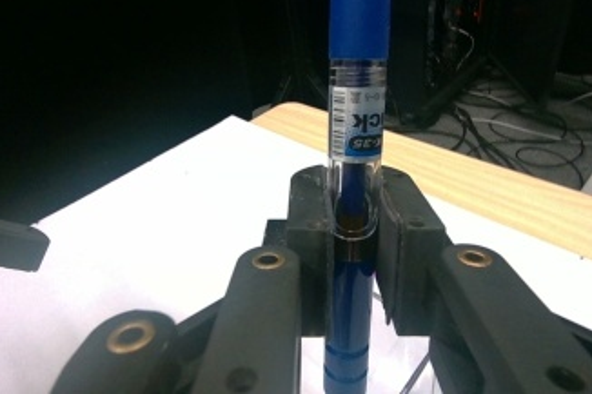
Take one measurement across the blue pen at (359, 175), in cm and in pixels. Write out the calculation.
Physical size ≈ 1.2 cm
Opposite edges: (330, 174), (381, 177)
Apparent size = sqrt((381 - 330)^2 + (177 - 174)^2) = 51 px
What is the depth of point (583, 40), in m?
1.562
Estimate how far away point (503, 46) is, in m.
1.719
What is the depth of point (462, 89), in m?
1.708
